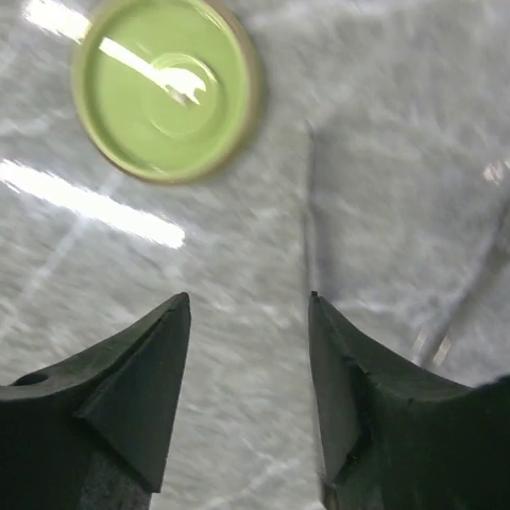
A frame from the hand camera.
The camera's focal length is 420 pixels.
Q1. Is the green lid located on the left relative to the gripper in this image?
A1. yes

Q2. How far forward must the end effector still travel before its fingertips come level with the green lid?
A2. ~15.1 cm

